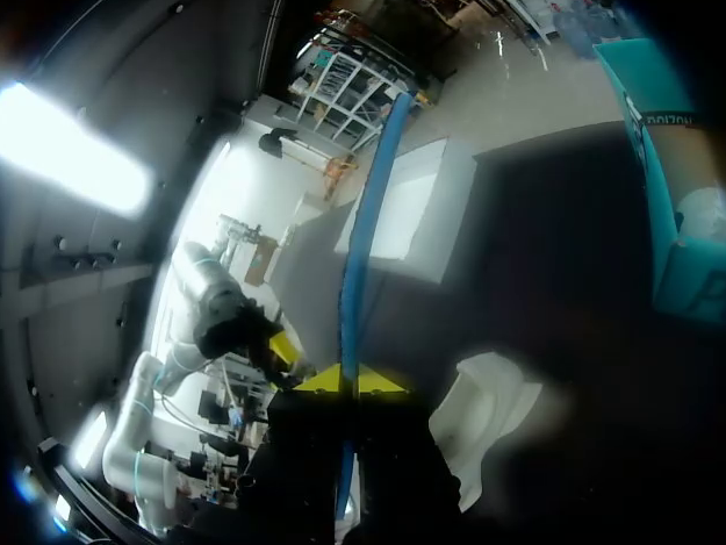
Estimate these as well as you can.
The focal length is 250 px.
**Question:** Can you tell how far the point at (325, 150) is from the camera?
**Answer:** 4.687 m, roughly.

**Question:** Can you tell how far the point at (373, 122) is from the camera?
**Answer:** 3.817 m, roughly.

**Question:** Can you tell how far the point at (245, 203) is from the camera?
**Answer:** 4.049 m, roughly.

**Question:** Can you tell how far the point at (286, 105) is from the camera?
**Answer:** 4.138 m, roughly.

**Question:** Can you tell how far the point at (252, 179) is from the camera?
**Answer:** 4.081 m, roughly.

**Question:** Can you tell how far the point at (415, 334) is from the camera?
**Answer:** 0.462 m, roughly.

